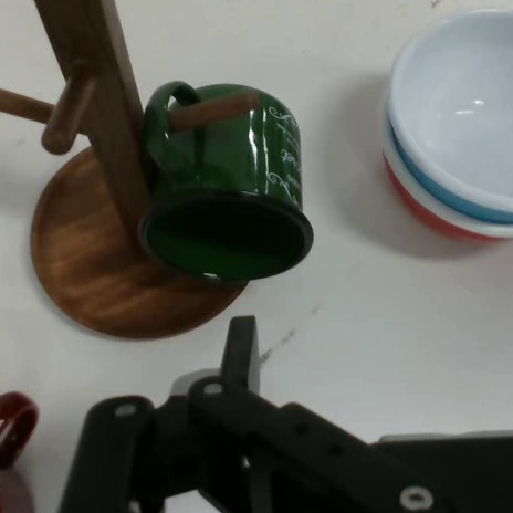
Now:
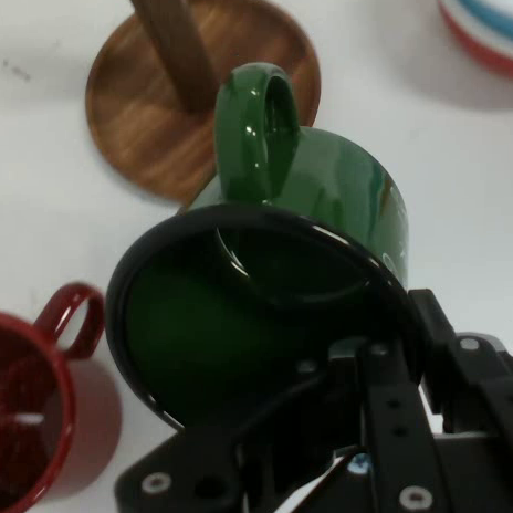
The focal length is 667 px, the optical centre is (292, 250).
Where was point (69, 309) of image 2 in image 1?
[2, 420]
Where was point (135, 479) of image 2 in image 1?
on the gripper
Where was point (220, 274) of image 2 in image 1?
hidden
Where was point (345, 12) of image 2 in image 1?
hidden
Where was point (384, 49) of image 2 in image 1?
[330, 189]
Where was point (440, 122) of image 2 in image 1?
[375, 262]
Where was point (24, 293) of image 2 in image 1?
out of view
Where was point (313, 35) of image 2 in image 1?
hidden
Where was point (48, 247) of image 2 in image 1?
out of view
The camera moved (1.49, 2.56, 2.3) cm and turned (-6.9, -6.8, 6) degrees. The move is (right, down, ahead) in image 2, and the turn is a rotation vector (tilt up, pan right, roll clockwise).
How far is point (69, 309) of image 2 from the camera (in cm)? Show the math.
In image 1: (2, 420)
Lens distortion: small
Without the rotation = (2, 420) rotated by (6.9, 6.8, -6) degrees = (111, 355)
Disparity in y = 355 - 309 = 46 px
Pixels from centre = 355 - 250 = 105 px
Depth = (focal length * move down - pixels from centre * move ahead) / disparity = (667 * 2.56 - 105 * 2.3) / 46 = (1707.52 - 241.5) / 46 = 1466.02 / 46 = 31.9 cm
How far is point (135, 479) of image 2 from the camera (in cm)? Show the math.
In image 1: it moves with the camera, so can't triangulate
Depth: about 11.0 cm
